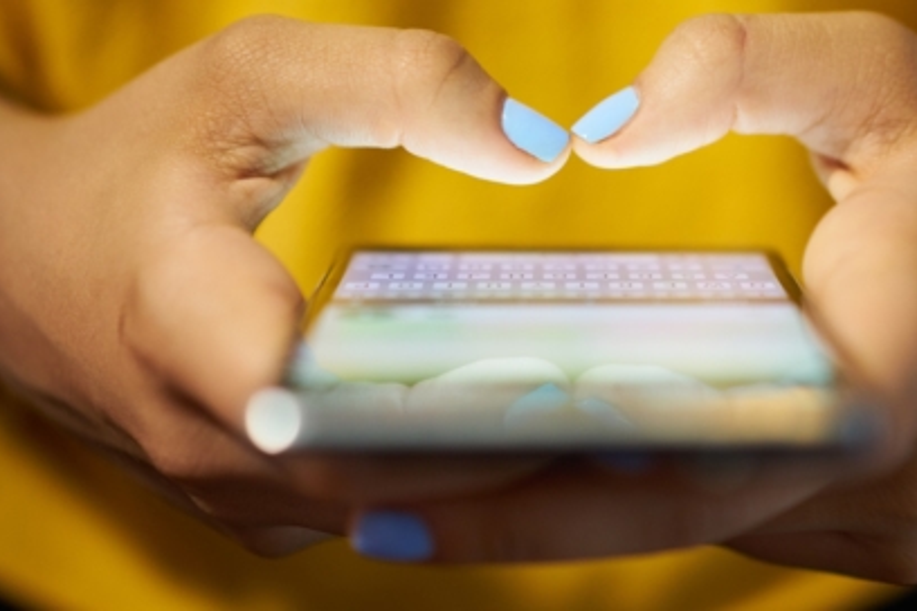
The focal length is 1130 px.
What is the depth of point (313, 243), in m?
0.199
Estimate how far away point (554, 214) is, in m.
0.207
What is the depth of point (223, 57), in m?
0.155
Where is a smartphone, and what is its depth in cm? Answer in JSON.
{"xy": [554, 356], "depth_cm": 13.9}
